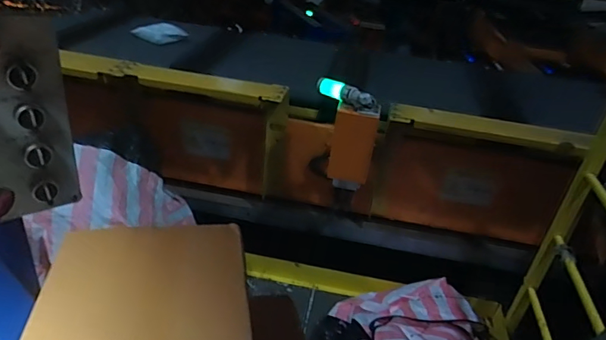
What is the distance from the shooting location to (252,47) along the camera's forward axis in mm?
1942

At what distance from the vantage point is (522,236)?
5.769 ft

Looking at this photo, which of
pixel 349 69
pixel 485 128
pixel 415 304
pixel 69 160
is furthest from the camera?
pixel 349 69

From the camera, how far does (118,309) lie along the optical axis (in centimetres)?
31.5

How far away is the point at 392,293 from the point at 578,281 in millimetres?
699

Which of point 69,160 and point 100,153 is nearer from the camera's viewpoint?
point 69,160

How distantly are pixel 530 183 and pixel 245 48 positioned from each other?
4.002 feet

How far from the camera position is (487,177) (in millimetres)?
1750

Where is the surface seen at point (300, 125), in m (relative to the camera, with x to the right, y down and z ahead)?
(-0.010, -0.167, 1.729)

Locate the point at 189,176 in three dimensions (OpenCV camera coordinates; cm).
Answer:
(-46.5, 2.8, 190.9)

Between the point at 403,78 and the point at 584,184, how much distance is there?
0.706m

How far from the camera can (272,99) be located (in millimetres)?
1568

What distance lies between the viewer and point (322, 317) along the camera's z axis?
182.1 centimetres

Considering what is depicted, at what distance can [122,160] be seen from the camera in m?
1.498

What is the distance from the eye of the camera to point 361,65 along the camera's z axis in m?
2.008

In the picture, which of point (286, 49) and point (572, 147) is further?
point (286, 49)

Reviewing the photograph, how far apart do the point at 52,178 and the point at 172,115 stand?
1256mm

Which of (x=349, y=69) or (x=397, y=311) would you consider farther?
(x=349, y=69)

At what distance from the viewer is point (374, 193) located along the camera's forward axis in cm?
182.3

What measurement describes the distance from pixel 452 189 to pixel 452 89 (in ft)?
1.270

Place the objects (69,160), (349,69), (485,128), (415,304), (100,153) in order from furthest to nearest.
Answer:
(349,69)
(415,304)
(485,128)
(100,153)
(69,160)

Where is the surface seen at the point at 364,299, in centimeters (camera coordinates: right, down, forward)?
(23.8, 50.3, 179.8)

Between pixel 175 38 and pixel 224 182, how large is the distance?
645mm
